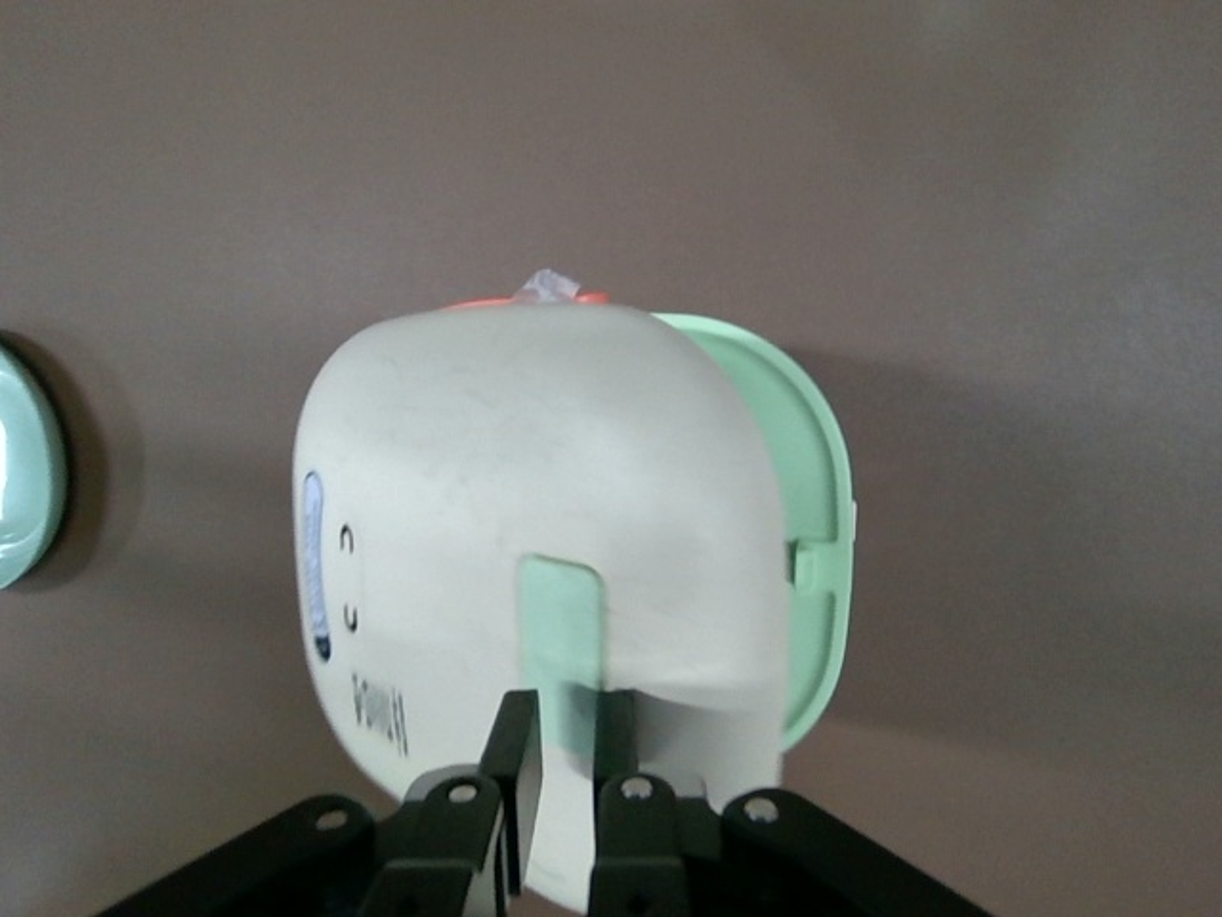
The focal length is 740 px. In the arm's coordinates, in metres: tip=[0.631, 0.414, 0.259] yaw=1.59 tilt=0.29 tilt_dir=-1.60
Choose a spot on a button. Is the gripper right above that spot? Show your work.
Button: at (564, 619)
Where the gripper would land: (573, 712)
Offset right in the image ≈ -0.002 m
Offset up in the image ≈ 0.020 m
Image right, in the arm's axes = (cos(yaw), sin(yaw)) = (cos(1.59), sin(1.59)) = (-0.019, 1.000)
Image up, in the arm's axes = (-sin(yaw), cos(yaw)) = (-1.000, -0.019)
Move = offset right × image right + offset up × image up = -0.002 × (-0.019, 1.000) + 0.020 × (-1.000, -0.019) = (-0.020, -0.002) m
Target = tip + move = (0.631, 0.414) + (-0.020, -0.002) = (0.611, 0.412) m
Length of the move = √((-0.020)² + (-0.002)²) = 0.02010 m
Lined up (within 0.02 m)? 0.02010 ≥ 0.02, so no
